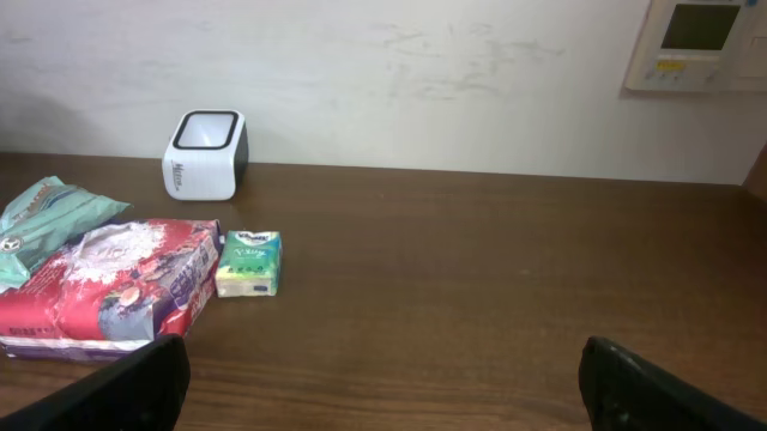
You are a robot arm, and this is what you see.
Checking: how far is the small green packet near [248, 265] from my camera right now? 352 mm
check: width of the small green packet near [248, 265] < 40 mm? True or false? false
